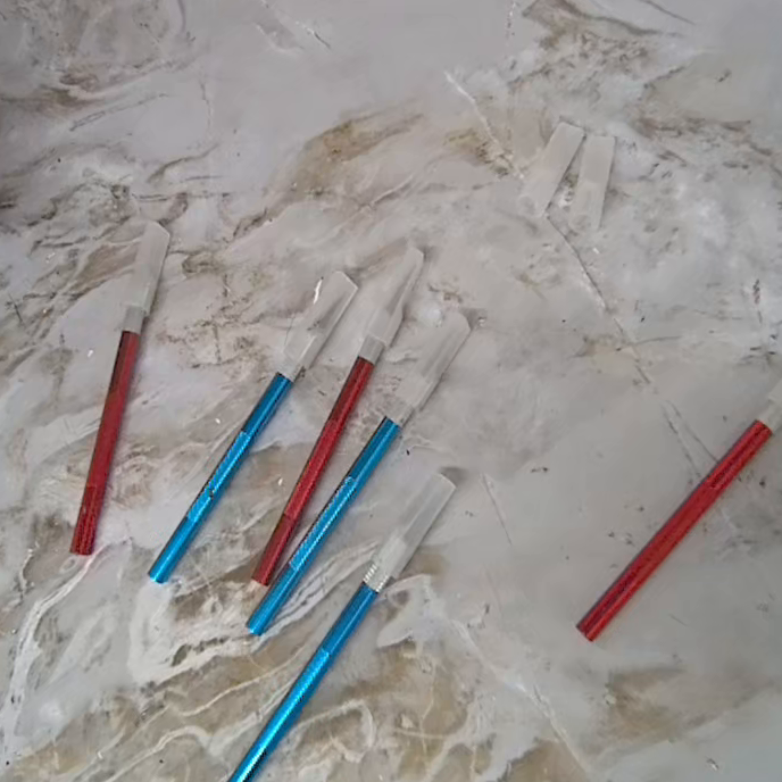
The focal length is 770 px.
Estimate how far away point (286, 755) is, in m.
0.284
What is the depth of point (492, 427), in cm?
30.1
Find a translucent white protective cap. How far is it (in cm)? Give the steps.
Position in the image: (332, 296)
Edge pixels: (284, 377), (345, 274)
Size in pixels = sqrt((345 - 284)^2 + (377 - 274)^2) = 120 px
Real size: about 4.8 cm
Depth = focal length * real size / size in pixels = 770 * 4.8 / 120 = 30.8 cm
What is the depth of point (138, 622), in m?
0.313
